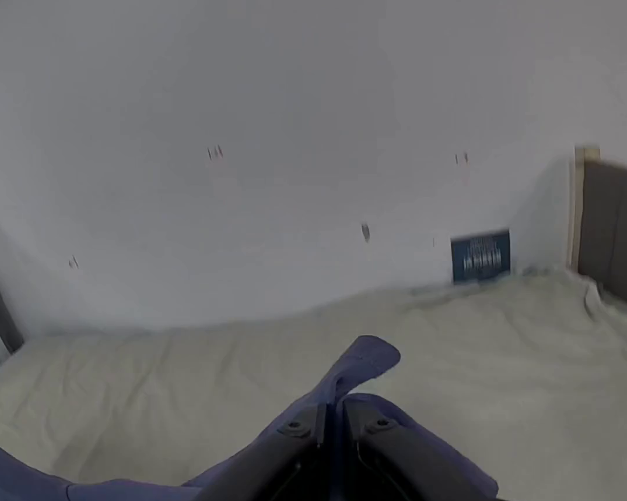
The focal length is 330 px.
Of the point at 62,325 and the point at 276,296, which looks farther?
the point at 62,325

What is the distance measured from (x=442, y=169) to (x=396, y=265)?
0.28 m

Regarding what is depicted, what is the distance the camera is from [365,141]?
77.6cm

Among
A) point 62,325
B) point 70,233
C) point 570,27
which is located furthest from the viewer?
point 62,325

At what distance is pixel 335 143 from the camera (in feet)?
2.57

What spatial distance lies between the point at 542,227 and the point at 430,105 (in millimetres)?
476

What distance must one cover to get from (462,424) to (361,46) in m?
0.81

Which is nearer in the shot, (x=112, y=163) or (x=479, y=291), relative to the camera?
(x=479, y=291)

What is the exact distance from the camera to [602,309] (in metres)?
0.49

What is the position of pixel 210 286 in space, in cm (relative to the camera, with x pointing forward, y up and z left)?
(94.0, -10.5, 30.1)

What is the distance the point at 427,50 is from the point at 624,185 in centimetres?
55.2

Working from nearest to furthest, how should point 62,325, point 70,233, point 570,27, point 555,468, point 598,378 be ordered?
1. point 555,468
2. point 598,378
3. point 570,27
4. point 70,233
5. point 62,325

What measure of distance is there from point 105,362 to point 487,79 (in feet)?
4.26

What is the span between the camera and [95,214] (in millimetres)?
900

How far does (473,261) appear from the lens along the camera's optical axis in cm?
84.7

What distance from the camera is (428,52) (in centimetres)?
68.3

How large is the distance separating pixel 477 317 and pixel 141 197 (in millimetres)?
931

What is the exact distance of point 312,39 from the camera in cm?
69.9

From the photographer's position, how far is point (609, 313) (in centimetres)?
47.8

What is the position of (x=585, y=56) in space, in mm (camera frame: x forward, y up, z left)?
(611, 561, -746)

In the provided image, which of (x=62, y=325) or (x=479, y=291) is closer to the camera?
(x=479, y=291)

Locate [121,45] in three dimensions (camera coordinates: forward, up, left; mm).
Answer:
(721, 576, 549)

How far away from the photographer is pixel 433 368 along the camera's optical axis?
552mm
